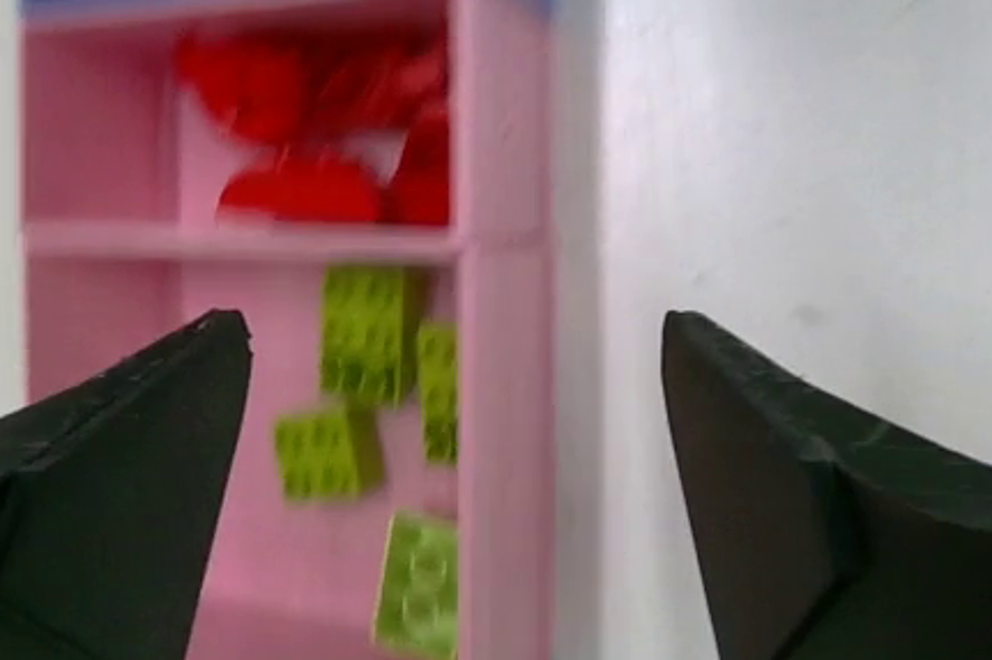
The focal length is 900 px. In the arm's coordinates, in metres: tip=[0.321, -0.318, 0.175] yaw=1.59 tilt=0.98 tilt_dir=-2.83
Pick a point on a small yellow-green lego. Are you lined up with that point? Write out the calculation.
Small yellow-green lego: pixel (330, 456)
Going straight down, the gripper lands at: (657, 292)
Gap right in the picture ≈ -0.111 m
Gap up in the picture ≈ -0.058 m
Picture right, in the arm's axes = (cos(yaw), sin(yaw)) = (cos(1.59), sin(1.59)) = (-0.019, 1.000)
Picture up, in the arm's axes = (-sin(yaw), cos(yaw)) = (-1.000, -0.019)
Move = gap right × picture right + gap up × picture up = -0.111 × (-0.019, 1.000) + (-0.058) × (-1.000, -0.019) = (0.060, -0.110) m
Target = tip + move = (0.321, -0.318) + (0.060, -0.110) = (0.381, -0.428) m
Distance to move = √(0.060² + (-0.110)²) = 0.125 m
Lined up (within 0.02 m)? 0.125 ≥ 0.02, so no
